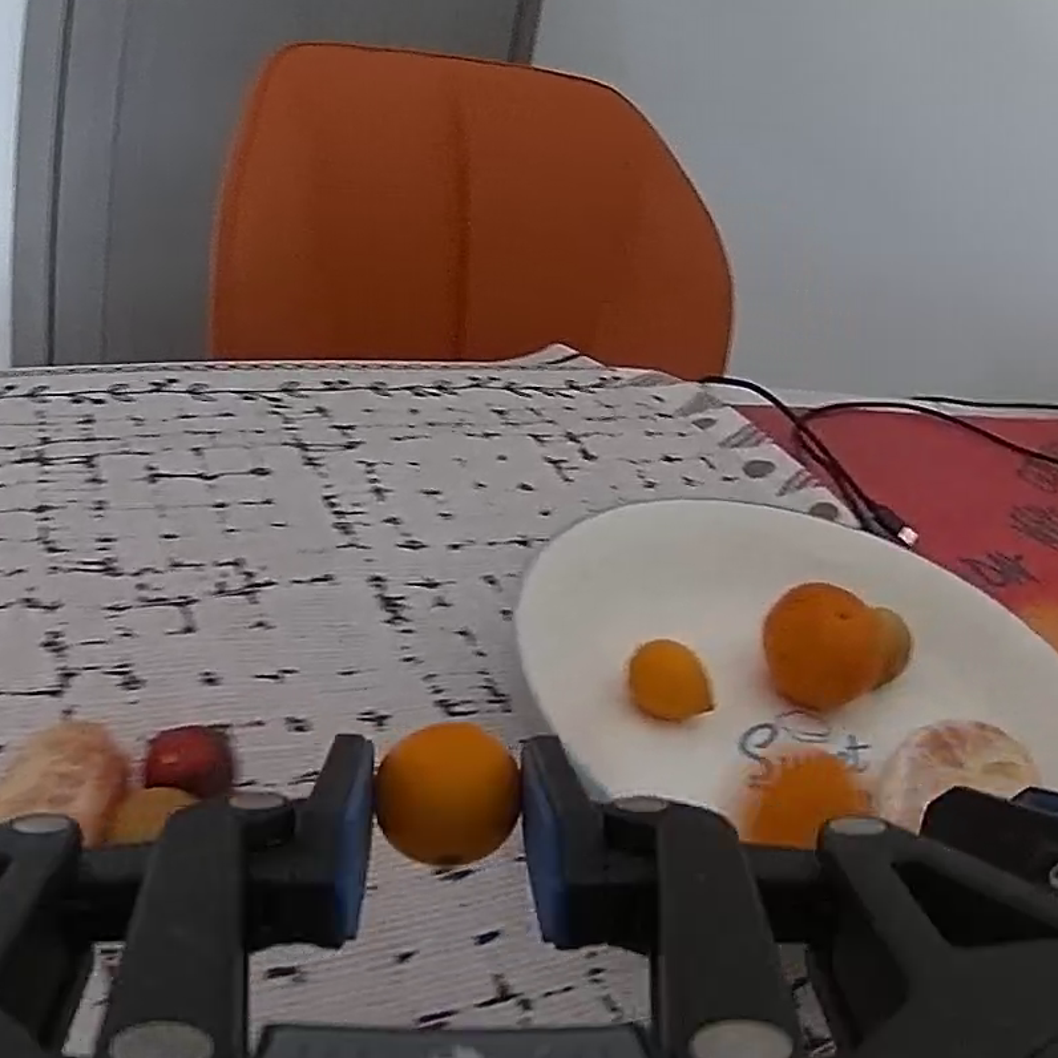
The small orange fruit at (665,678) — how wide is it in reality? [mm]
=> 24 millimeters
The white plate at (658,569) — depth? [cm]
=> Close to 33.6 centimeters.
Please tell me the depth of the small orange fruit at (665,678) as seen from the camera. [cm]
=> Roughly 29.0 centimeters from the viewpoint.
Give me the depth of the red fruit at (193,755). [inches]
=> Its depth is about 9.0 inches.
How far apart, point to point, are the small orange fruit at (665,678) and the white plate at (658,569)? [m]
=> Best guess: 0.055 meters.
